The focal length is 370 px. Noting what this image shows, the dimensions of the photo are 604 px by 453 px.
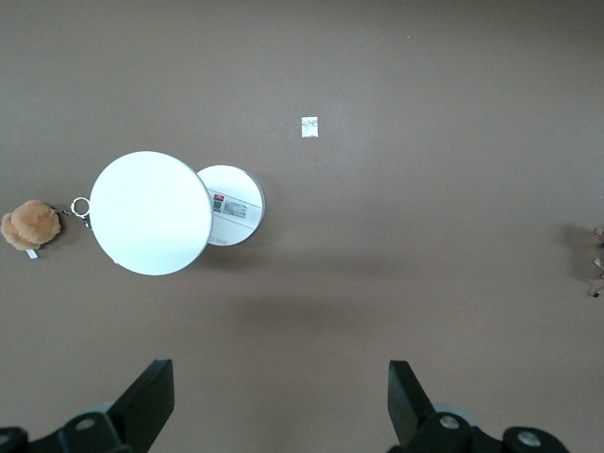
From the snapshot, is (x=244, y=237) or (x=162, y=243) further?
(x=244, y=237)

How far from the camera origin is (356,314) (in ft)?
1.920

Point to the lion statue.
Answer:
[596, 262]

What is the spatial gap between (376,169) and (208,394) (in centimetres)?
45.5

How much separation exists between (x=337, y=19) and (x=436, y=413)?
54.9 cm

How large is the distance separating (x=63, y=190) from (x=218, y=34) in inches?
13.02

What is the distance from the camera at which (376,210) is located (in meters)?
0.563

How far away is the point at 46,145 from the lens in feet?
1.786

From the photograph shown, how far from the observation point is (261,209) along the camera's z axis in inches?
20.83

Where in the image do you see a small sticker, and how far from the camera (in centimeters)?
(309, 126), 54.4 centimeters

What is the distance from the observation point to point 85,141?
0.544m

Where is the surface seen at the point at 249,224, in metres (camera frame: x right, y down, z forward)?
(-0.081, -0.009, 0.536)

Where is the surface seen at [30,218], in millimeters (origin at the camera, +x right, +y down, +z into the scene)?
(-396, -17, 523)

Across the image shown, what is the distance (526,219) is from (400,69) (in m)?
0.302

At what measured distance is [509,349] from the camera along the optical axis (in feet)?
1.956

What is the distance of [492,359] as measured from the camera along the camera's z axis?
598 mm

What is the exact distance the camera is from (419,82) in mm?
537

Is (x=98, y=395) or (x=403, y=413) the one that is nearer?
(x=403, y=413)
